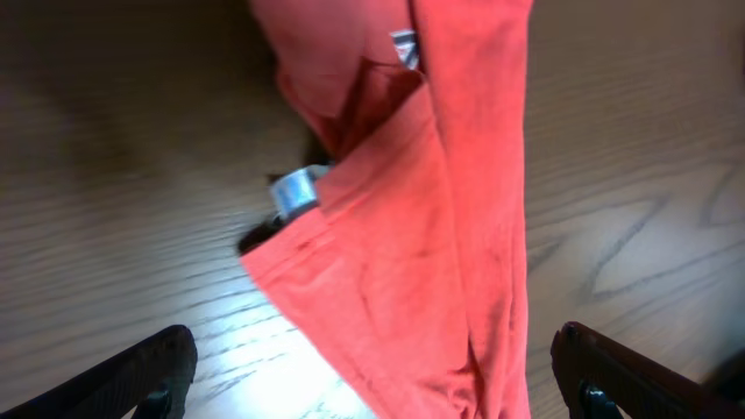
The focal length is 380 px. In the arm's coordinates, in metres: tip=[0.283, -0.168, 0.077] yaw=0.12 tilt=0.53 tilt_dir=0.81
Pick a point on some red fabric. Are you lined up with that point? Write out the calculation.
Red fabric: at (391, 271)
Where the gripper would land: (298, 262)
Offset right in the picture ≈ 0.041 m
Offset up in the picture ≈ -0.005 m
Picture right, in the arm's axes = (cos(yaw), sin(yaw)) = (cos(0.12), sin(0.12)) = (0.993, 0.120)
Picture up, in the arm's axes = (-sin(yaw), cos(yaw)) = (-0.120, 0.993)
Move = offset right × picture right + offset up × picture up = 0.041 × (0.993, 0.120) + (-0.005) × (-0.120, 0.993) = (0.041, 0.000) m
New position = tip + move = (0.283, -0.168) + (0.041, 0.000) = (0.324, -0.168) m
Length of the move = √(0.041² + 0.000²) = 0.041 m
Lined up (within 0.02 m)? 0.041 ≥ 0.02, so no
